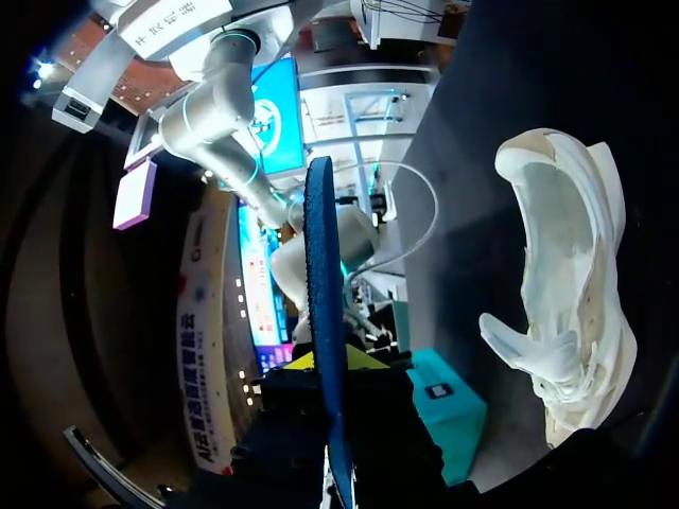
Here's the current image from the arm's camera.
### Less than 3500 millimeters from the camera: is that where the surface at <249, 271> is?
no

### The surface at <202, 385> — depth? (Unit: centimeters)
Close to 435.3 centimeters.

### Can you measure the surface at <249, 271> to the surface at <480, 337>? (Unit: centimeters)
My estimate is 616.4 centimeters.

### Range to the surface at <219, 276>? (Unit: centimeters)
493.8 centimeters, roughly.

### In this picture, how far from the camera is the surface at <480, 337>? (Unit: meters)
Its depth is about 0.350 meters.

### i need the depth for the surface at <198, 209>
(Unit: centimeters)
The surface at <198, 209> sits about 501.6 centimeters away.

